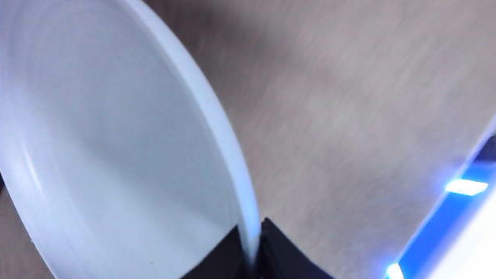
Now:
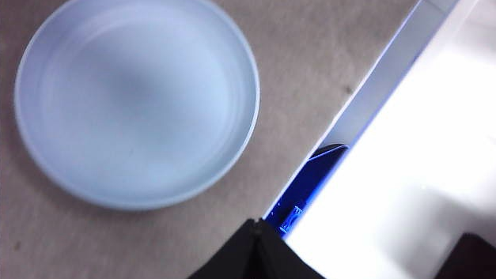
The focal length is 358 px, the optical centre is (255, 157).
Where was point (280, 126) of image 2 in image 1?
[378, 205]
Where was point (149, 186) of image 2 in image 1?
hidden
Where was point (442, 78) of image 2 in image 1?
out of view
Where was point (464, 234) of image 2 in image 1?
out of view
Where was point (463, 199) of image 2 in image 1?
out of view
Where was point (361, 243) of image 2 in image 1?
out of view
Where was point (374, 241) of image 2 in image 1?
out of view
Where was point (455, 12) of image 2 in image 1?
out of view
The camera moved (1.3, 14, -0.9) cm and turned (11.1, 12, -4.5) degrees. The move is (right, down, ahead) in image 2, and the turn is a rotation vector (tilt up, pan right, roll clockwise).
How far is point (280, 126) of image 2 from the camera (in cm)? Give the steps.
Match in image 1: (378, 205)
Lens distortion: small
Corrected for the turn = (378, 205) rotated by (-11.1, -12, 4.5) degrees = (296, 281)
Shift in y = 281 - 126 = 155 px
Pixels from centre = 281 - 157 = 124 px
Depth = (focal length * move down - pixels from centre * move ahead) / shift = (358 * 14 - 124 * (-0.9)) / 155 = (5012 - (-111.6)) / 155 = 5123.6 / 155 = 33.1 cm
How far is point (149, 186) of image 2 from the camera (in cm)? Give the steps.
Match in image 1: hidden, so can't triangulate
Estimated depth ~ 30.9 cm
